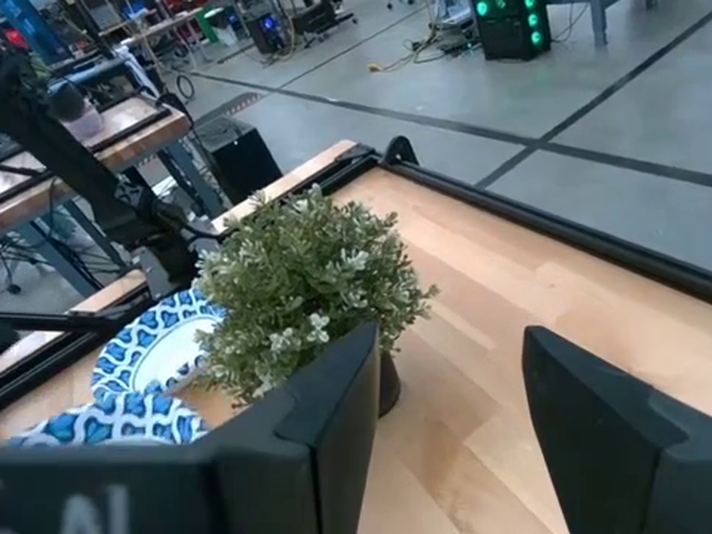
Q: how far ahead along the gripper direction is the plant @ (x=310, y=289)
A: 23 cm more.
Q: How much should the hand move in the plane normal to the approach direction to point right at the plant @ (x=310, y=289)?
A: Shift 9 cm left and 8 cm down.
